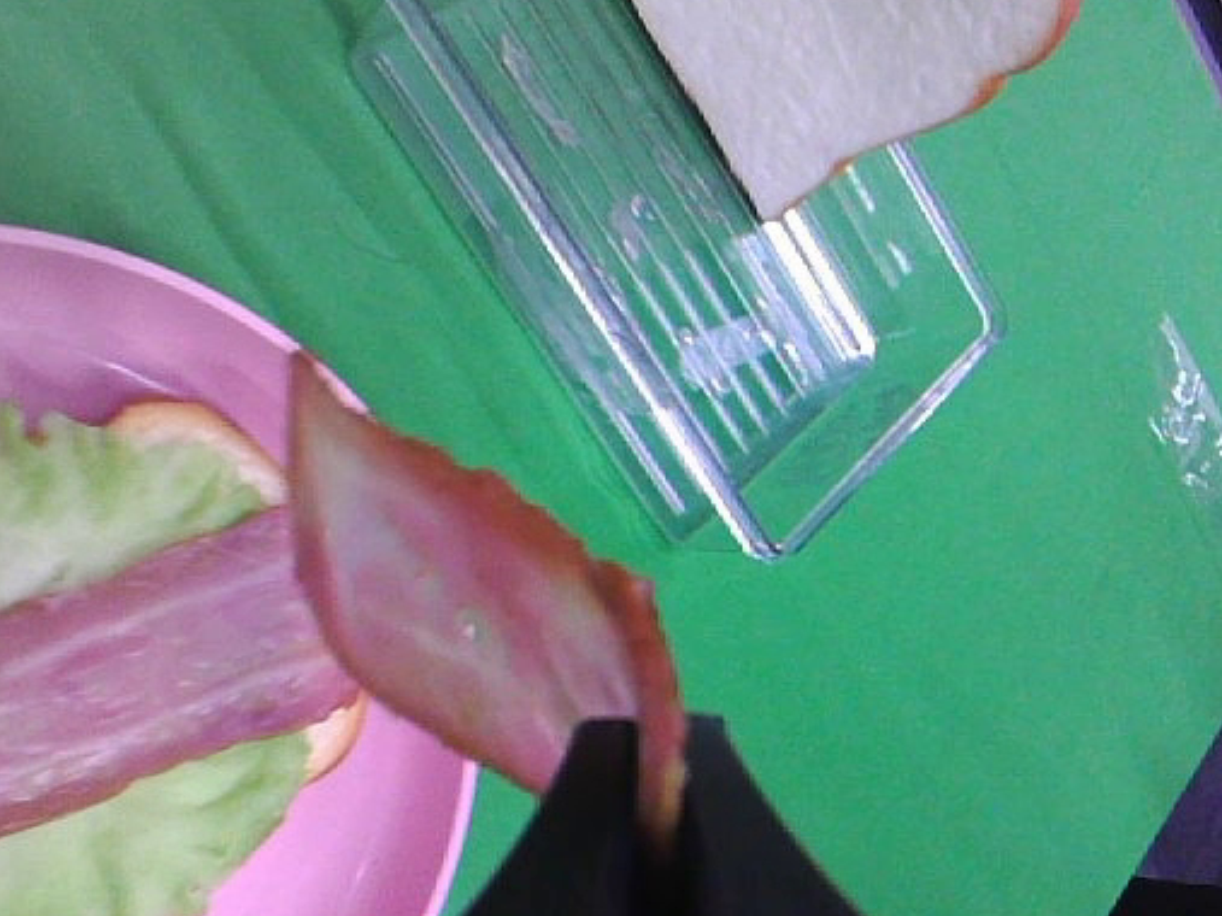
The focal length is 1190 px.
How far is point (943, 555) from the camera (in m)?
0.425
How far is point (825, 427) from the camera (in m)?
0.382
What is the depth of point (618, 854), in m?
0.090
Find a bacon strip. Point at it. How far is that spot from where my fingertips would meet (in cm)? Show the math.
Where the fingertips would meet: pixel (640, 801), depth ~ 12.1 cm
Bacon strip: pixel (22, 712), depth ~ 23.3 cm
Ahead = object depth - fingertip depth = 23.3 - 12.1 = 11.2 cm
Right of the fingertips ~ -12.0 cm
Down from the fingertips ~ 1.2 cm
Straight-line distance = sqrt(ahead**2 + right**2 + down**2) = sqrt(11.2**2 + (-12.0)**2 + 1.2**2) = 16.5 cm
